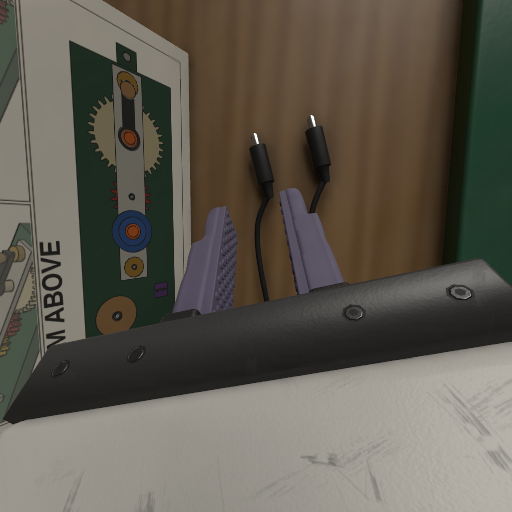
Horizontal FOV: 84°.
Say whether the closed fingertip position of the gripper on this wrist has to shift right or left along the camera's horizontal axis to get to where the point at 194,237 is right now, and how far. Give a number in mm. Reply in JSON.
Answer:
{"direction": "left", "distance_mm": 47}

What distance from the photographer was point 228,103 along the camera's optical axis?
0.658 feet

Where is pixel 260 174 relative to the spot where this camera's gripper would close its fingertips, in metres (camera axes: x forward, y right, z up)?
(0.040, 0.002, 0.033)

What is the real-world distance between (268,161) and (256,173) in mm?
11

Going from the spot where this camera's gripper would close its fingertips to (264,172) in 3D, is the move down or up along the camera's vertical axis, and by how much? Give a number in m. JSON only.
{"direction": "up", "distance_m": 0.034}

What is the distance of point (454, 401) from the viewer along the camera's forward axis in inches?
1.63

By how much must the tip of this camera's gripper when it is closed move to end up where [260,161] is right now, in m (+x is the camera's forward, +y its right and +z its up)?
(0.039, 0.002, 0.042)

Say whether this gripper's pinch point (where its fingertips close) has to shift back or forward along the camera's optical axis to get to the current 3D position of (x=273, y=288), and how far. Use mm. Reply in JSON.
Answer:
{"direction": "forward", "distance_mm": 59}

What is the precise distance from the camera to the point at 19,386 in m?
0.133

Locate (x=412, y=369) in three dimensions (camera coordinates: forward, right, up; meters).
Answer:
(0.047, 0.026, -0.019)

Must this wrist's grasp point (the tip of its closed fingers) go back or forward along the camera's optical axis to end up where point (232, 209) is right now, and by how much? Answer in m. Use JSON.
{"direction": "forward", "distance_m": 0.057}

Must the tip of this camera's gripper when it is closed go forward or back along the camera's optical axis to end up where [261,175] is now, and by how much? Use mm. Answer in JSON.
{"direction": "forward", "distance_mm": 40}

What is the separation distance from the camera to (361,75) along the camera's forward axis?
18.8 cm

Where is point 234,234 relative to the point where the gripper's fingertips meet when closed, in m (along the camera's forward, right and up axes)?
(-0.004, -0.012, -0.011)

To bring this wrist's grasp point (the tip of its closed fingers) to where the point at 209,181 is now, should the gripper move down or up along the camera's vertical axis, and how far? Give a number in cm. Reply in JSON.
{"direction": "up", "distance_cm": 3.3}

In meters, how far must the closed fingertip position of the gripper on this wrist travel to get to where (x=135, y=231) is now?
0.079

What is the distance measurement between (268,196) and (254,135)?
0.139 feet

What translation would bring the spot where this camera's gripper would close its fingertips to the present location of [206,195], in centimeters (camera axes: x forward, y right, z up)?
(5.8, -3.7, 2.3)

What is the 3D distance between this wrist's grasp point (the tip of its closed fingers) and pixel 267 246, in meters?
0.059
